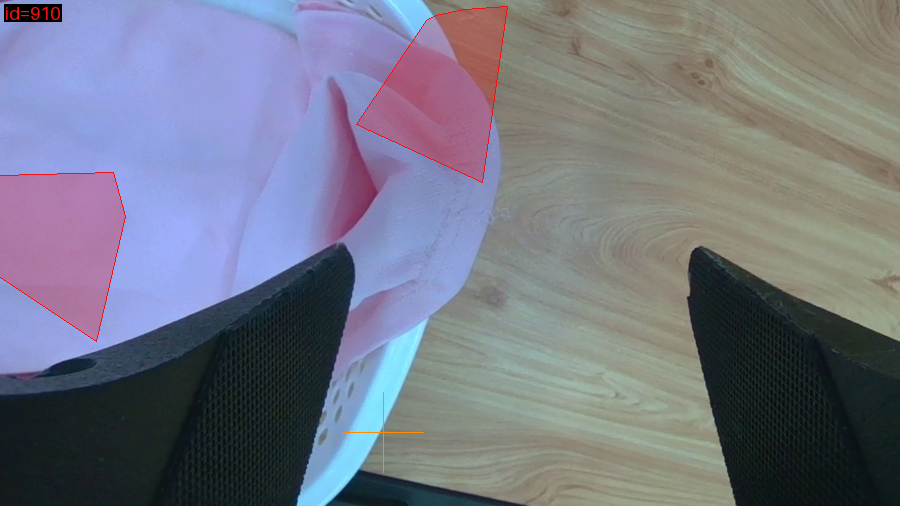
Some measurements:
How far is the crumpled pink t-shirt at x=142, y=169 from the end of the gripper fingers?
19.0 cm.
